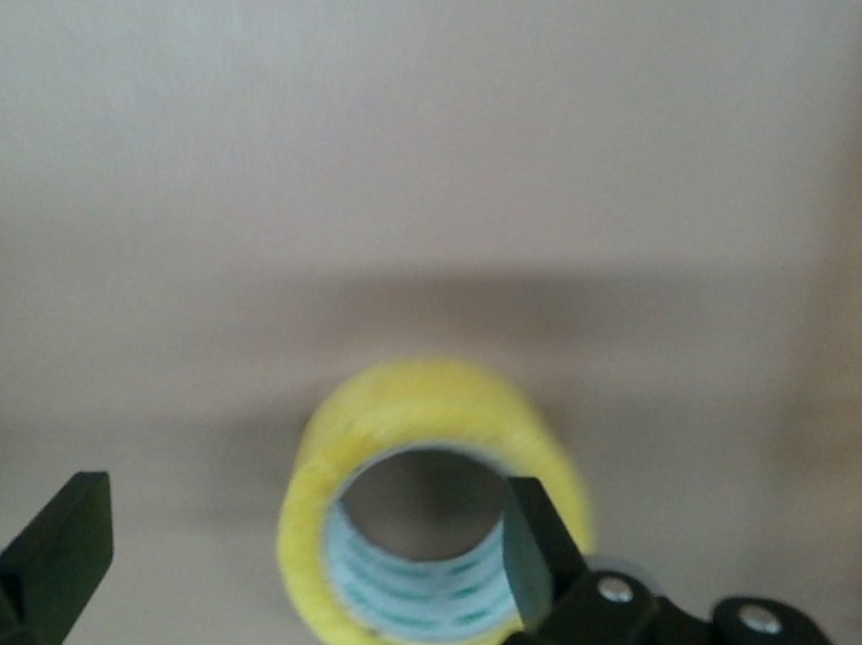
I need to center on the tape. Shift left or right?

right

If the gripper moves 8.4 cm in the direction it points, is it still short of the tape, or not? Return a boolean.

false

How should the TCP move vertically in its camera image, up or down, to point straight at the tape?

down

